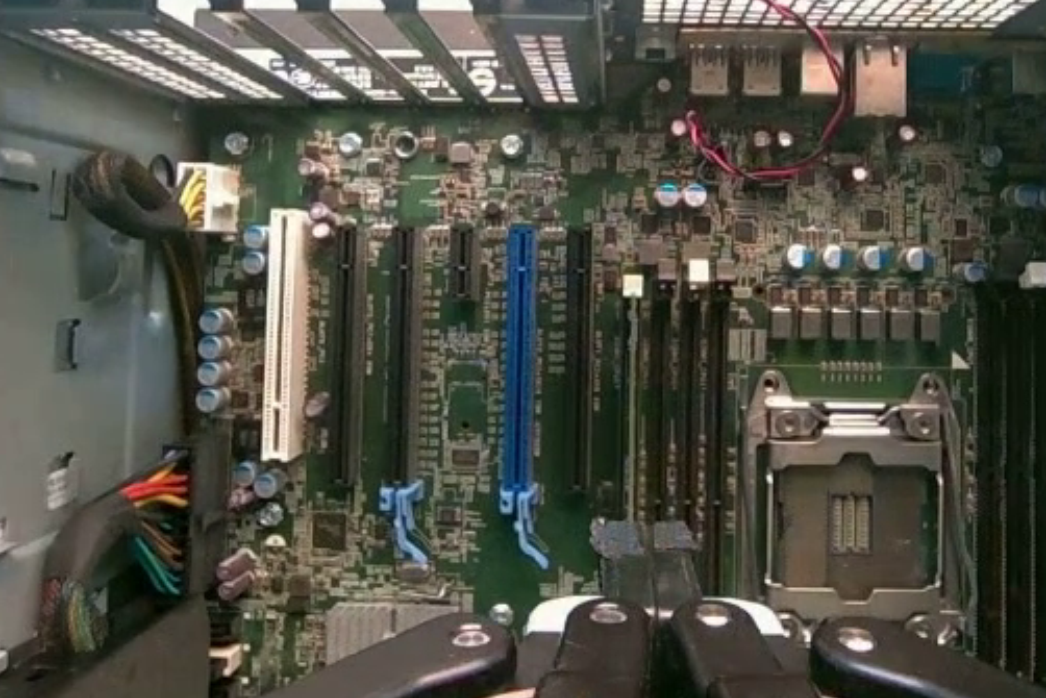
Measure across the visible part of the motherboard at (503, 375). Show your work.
Real size ≈ 29.6 cm
Edges: (200, 381), (1044, 366)
Size in the image = √((1044 - 200)² + (381 - 366)²) = 844 px
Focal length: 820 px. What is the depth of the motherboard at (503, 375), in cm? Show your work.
Distance from the camera = focal length · real size / size in the image = 820 · 29.6 / 844 = 28.8 cm
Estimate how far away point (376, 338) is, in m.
0.294
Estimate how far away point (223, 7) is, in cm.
19.0
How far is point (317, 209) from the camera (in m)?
0.285
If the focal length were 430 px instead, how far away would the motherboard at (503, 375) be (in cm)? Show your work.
Distance from the camera = focal length · real size / size in the image = 430 · 29.6 / 844 = 15.1 cm
